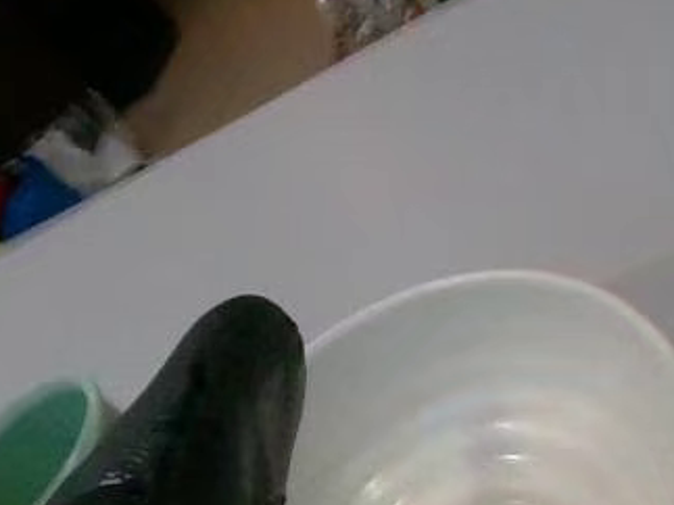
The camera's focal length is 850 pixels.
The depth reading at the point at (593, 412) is 8.7 inches.
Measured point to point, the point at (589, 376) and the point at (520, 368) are 0.9 inches apart.
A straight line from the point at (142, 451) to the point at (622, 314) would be 6.5 inches long.
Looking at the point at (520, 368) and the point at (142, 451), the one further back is the point at (520, 368).
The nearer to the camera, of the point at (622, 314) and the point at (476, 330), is the point at (622, 314).
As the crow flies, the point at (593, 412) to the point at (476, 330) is 1.6 inches.
